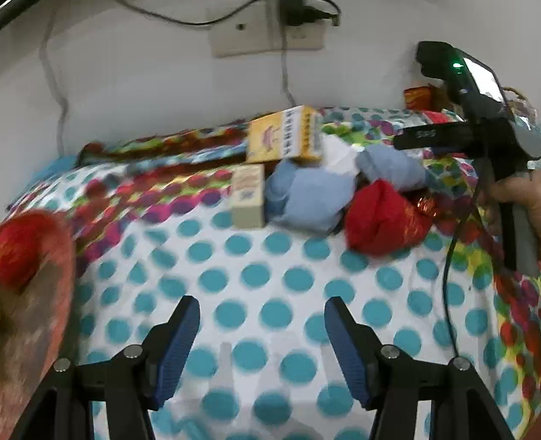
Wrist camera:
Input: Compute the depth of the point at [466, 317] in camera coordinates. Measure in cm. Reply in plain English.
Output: The depth is 15.8 cm.
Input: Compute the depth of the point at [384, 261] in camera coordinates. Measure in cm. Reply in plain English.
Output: The depth is 20.6 cm.
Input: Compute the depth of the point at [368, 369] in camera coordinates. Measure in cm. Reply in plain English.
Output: The depth is 6.5 cm.
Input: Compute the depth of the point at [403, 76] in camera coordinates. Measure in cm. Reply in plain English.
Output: The depth is 40.0 cm.
